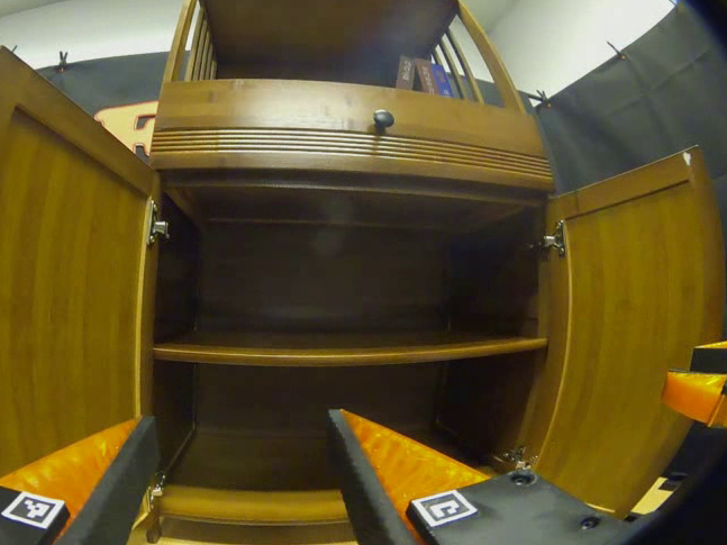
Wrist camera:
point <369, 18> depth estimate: 68.1 cm
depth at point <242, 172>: 38.9 cm
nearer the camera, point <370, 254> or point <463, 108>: point <463, 108>
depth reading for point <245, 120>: 39.1 cm
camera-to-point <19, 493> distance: 4.3 cm
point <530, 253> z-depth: 55.1 cm
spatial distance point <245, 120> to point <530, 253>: 48.3 cm
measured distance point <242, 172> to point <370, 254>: 44.3 cm
